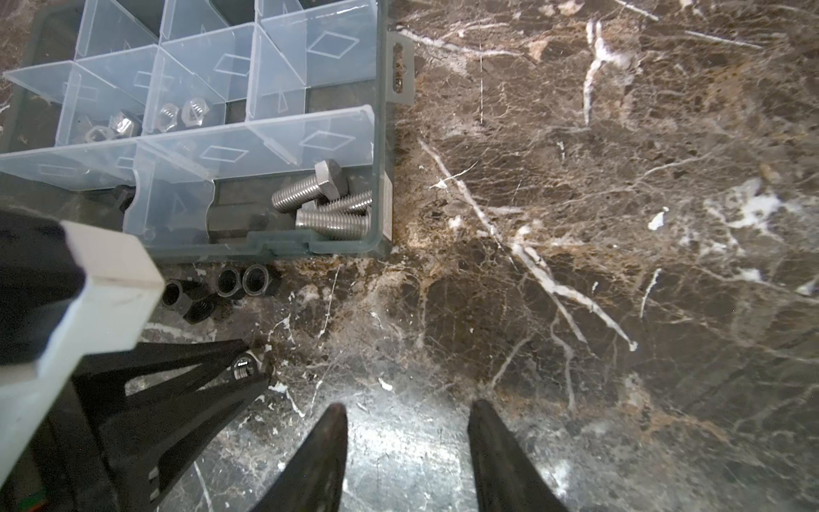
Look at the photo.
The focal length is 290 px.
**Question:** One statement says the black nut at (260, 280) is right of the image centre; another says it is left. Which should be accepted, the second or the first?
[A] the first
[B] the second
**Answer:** B

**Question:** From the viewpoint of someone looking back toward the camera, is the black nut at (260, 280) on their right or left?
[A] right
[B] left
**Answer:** A

